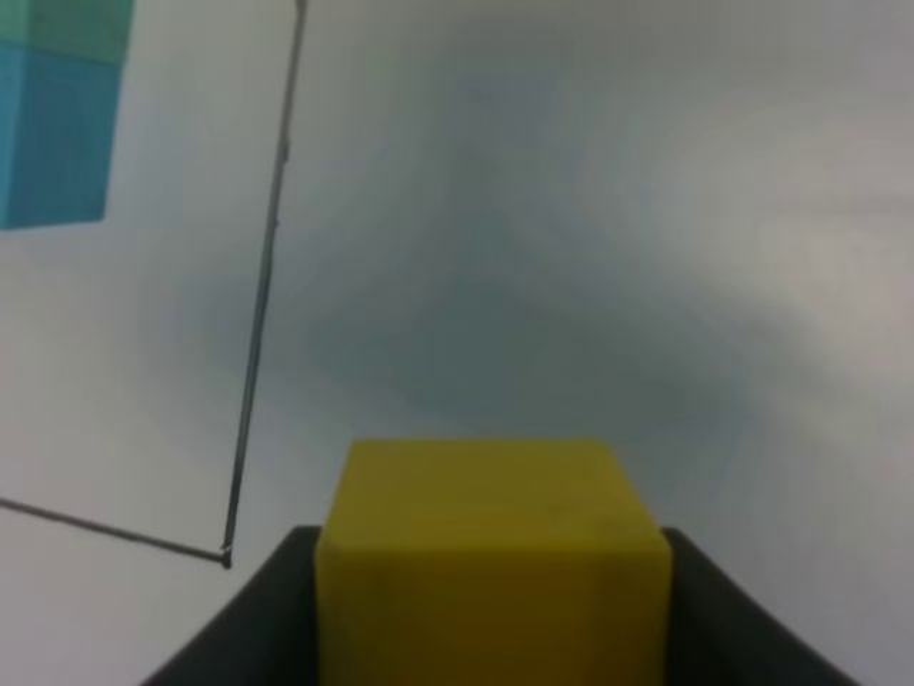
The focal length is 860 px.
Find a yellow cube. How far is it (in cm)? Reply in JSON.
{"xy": [480, 563], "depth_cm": 10.1}
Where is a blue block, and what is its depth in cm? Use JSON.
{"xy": [62, 99], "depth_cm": 21.7}
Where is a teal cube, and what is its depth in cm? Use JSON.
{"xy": [90, 29], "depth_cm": 22.0}
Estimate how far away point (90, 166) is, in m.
0.23
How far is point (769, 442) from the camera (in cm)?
21.8
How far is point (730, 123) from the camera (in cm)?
20.6
